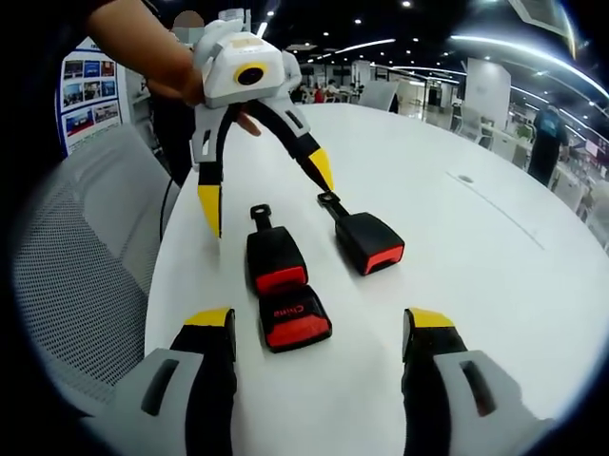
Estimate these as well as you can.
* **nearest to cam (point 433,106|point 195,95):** point 195,95
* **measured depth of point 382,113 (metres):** 1.051
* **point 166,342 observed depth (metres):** 0.130
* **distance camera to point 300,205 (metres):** 0.303
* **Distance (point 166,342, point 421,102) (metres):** 6.647
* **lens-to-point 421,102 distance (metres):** 4.494
